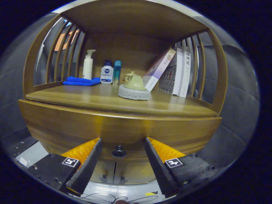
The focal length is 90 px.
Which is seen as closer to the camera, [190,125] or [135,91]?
[190,125]

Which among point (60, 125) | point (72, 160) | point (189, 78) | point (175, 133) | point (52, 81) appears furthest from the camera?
point (189, 78)

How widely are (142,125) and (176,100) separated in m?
0.177

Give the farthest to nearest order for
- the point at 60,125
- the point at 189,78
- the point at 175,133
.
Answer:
the point at 189,78
the point at 175,133
the point at 60,125

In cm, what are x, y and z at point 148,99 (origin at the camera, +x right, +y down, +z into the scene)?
(2.9, -0.5, 21.8)

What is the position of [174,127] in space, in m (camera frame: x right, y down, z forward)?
(0.068, 0.050, 0.147)

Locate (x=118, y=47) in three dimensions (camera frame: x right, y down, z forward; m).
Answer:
(-0.081, -0.335, 0.407)

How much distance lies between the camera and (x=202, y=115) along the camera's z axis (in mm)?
180

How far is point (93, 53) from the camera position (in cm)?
39.3

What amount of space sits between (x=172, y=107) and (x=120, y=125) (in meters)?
0.120

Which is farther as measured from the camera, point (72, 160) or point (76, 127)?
point (76, 127)

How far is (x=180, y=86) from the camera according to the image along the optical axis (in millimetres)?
350

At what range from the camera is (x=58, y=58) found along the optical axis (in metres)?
0.215

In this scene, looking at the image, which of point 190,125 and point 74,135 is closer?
point 74,135

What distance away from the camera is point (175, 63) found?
33.1 cm

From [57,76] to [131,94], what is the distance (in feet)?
0.994

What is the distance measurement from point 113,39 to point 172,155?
57.4 centimetres

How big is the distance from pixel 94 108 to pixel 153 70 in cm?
31.9

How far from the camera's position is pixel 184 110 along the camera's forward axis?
0.178 m

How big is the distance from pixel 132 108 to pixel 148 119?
34mm

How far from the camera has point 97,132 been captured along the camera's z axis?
0.128 metres

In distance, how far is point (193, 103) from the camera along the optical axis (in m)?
0.271

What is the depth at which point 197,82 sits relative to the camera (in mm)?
302
